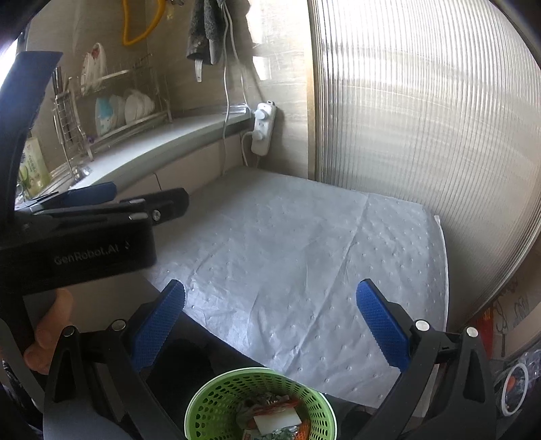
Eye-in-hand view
Q1. Measured from the camera, is the point at (x=337, y=295) farther than the point at (x=244, y=273)? Return a boolean.
A1. false

Q2. What's the front-to-back distance from the point at (x=285, y=338) to the point at (x=177, y=236), relative to the camera? Roughly is fine. Don't use digits.
A2. one hundred sixty millimetres

Q3. How far from the camera would you say the point at (x=262, y=294) is? Roughly is fine. Don't use digits.
A3. two hundred sixty-six millimetres

Q4. What distance separates the point at (x=369, y=84) from the camera? Roughly is fine. Don't use digits.
A4. three hundred fifty-five millimetres

Q5. How far does the point at (x=427, y=209) lie from the point of view of this shot? Roughly is fine. Don't use digits.
A5. three hundred eighty-six millimetres

Q6. How far does the point at (x=337, y=295) sit from the point at (x=244, y=273)? Roughly is fine. Don't use digits.
A6. one hundred thirty-five millimetres

